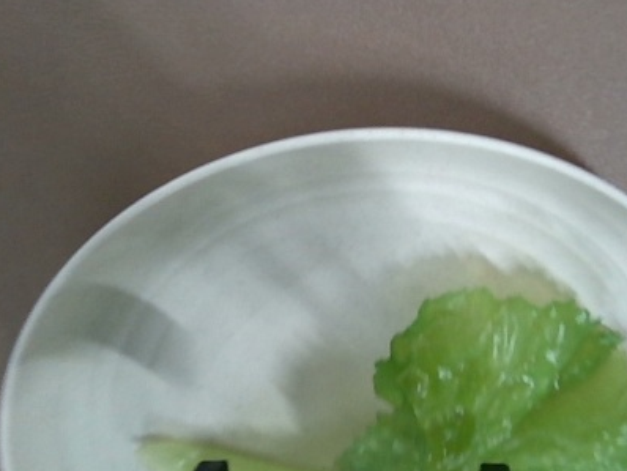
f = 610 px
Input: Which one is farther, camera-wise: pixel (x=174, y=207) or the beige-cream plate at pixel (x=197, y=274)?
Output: The beige-cream plate at pixel (x=197, y=274)
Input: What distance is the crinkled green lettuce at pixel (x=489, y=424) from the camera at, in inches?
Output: 7.0 inches
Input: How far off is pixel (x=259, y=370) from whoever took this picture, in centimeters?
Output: 19.3 centimeters
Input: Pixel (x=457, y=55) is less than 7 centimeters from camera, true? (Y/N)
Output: N
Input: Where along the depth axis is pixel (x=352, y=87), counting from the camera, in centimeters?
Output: 16.7 centimeters
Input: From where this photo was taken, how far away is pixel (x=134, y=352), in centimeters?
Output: 18.8 centimeters
